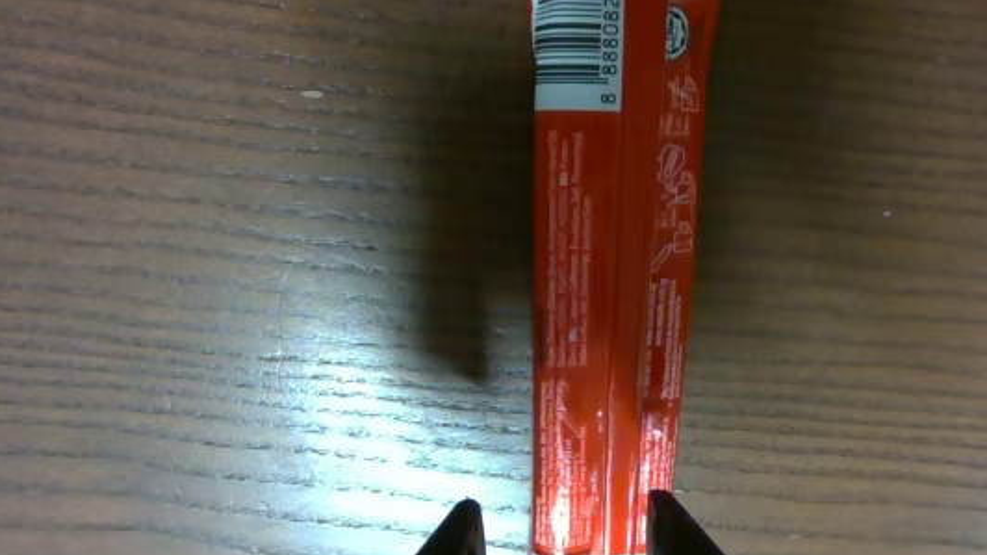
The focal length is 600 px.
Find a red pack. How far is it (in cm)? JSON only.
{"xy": [624, 45], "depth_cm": 9.2}
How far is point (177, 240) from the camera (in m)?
0.105
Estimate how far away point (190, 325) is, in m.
0.110
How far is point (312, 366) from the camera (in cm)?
11.4
